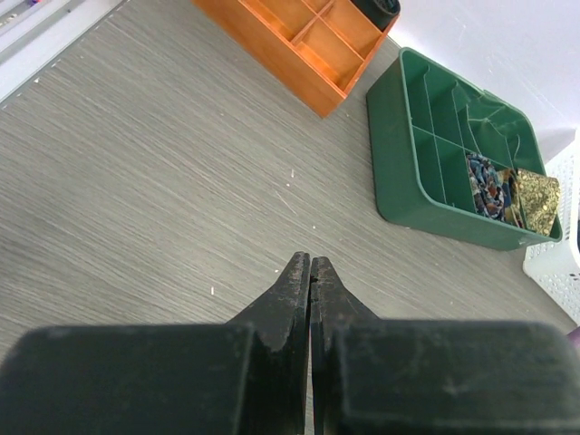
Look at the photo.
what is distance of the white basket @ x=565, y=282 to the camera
56.4 cm
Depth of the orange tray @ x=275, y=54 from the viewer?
46.7 cm
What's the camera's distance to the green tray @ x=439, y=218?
47.1 cm
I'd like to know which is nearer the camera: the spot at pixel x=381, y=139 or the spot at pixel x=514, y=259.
the spot at pixel x=381, y=139
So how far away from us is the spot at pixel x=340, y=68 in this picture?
53.3 cm
